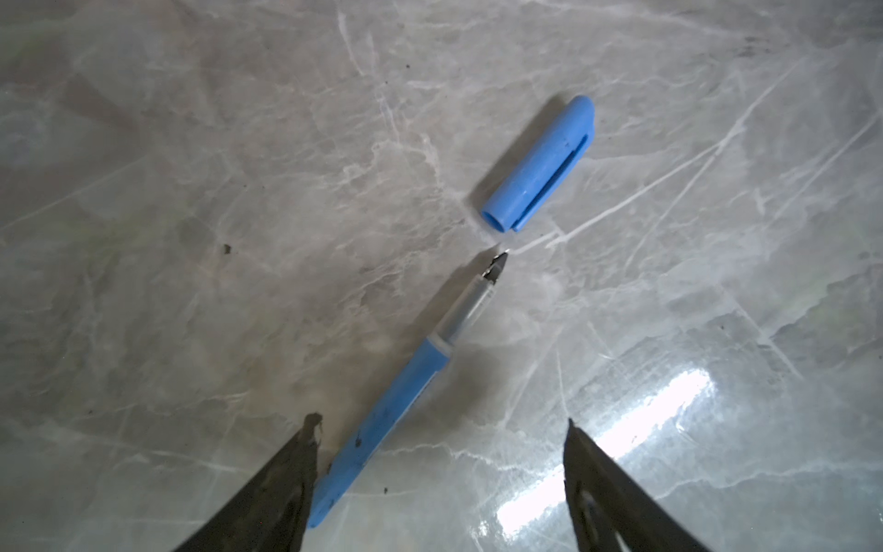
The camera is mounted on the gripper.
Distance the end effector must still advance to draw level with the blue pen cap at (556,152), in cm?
6.3
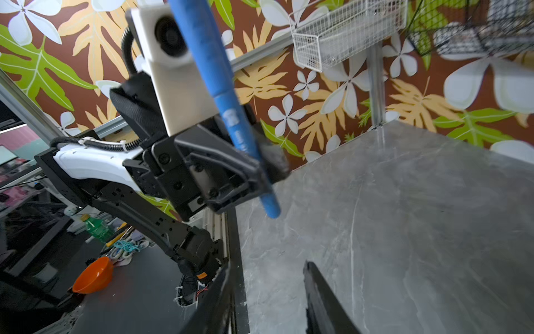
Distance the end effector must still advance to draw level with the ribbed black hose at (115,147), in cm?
22.2
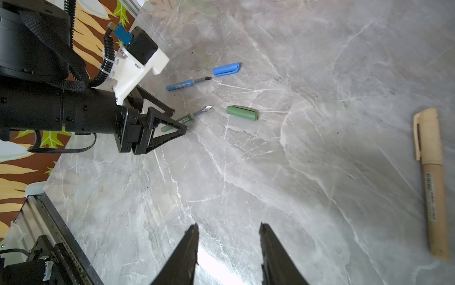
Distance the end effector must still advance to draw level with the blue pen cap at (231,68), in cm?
27.5
